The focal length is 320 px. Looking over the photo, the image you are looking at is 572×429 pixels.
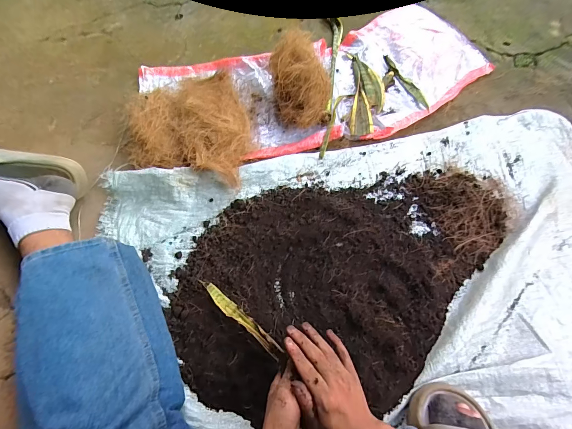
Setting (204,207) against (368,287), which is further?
(204,207)

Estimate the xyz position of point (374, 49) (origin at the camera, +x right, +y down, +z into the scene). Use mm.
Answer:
(222, -416, 798)

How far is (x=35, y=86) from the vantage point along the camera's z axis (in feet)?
2.56

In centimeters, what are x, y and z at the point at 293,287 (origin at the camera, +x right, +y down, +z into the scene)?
(1.3, 12.1, 52.4)

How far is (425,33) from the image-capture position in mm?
797

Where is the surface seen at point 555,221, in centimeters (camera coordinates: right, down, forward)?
(48.7, 1.3, 57.1)

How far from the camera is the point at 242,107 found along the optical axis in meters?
0.66

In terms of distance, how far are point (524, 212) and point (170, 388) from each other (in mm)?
655

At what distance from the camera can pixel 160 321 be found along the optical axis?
18.99 inches

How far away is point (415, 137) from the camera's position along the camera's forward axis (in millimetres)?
662

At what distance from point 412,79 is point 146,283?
71.2 cm

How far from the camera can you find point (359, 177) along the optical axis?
615 millimetres

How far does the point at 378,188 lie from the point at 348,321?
26.1cm

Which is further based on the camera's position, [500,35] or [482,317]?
[500,35]

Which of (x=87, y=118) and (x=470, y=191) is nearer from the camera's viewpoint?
(x=470, y=191)

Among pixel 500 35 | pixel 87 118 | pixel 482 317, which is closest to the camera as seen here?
pixel 482 317

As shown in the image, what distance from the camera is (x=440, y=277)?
1.704 ft

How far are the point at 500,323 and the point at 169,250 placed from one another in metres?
0.55

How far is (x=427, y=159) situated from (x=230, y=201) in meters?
0.40

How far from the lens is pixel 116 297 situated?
1.550 ft

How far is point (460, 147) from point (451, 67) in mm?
237

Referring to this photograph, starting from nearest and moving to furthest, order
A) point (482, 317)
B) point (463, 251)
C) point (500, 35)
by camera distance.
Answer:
point (482, 317) → point (463, 251) → point (500, 35)

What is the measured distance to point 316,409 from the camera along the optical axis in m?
0.35
